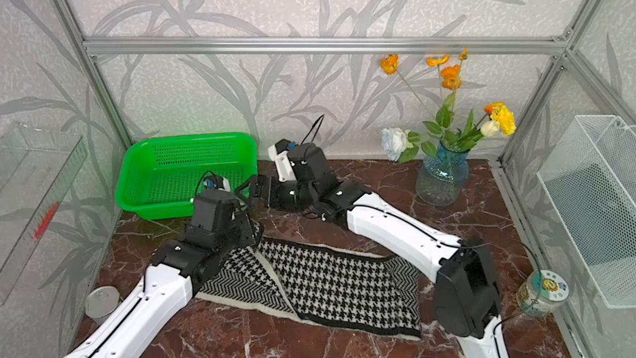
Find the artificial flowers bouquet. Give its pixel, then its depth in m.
(447, 126), 0.941 m
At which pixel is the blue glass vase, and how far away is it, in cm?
(441, 177), 103.5 cm
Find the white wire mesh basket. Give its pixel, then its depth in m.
(587, 176), 0.944 m
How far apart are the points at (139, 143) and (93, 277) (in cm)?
40.2
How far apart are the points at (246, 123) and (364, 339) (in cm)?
69.1
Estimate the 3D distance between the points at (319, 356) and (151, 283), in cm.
47.1
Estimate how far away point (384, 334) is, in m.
0.863
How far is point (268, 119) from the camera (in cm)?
117.2
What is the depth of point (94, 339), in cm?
45.3
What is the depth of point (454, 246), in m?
0.556
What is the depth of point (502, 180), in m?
1.217
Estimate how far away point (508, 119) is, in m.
0.905
